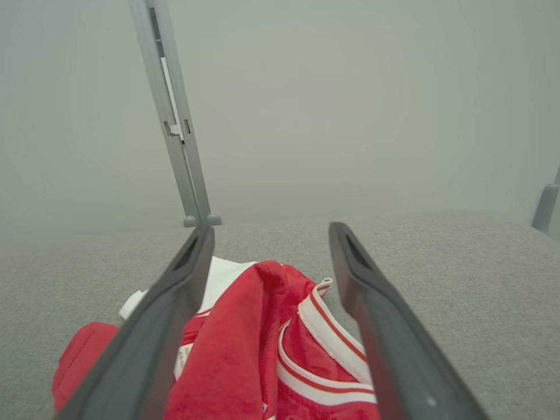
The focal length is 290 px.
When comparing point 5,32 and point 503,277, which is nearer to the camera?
point 503,277

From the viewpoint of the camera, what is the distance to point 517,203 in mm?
802

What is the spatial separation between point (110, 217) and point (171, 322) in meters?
0.851

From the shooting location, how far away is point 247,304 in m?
0.210

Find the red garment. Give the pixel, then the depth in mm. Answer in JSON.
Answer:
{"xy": [261, 350], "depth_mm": 210}

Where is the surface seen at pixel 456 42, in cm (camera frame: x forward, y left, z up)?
(63.2, -38.1, 36.3)

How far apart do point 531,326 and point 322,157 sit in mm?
544

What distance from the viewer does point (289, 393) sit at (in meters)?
0.199

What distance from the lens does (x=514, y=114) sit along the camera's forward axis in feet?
2.301

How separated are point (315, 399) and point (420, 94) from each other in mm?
690

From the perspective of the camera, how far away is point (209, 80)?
0.645m

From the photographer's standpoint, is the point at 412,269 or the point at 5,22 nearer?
the point at 412,269

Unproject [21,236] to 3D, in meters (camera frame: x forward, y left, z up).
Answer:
(0.797, 0.777, -0.080)

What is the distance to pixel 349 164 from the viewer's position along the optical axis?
0.742 metres

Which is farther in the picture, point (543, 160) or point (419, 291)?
point (543, 160)

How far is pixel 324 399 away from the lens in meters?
0.192

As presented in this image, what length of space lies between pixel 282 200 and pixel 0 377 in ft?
2.079

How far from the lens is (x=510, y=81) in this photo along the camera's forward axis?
66.9 cm
